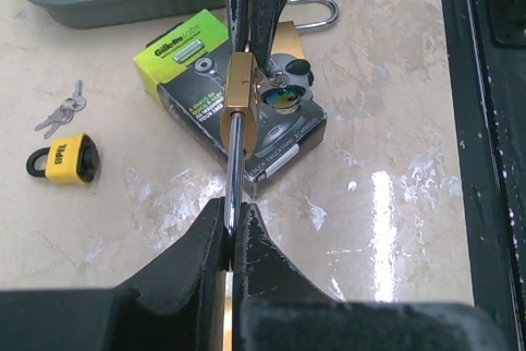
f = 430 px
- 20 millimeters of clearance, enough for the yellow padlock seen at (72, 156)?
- No
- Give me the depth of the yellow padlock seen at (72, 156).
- 405 millimeters
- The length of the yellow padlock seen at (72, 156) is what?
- 72 millimeters
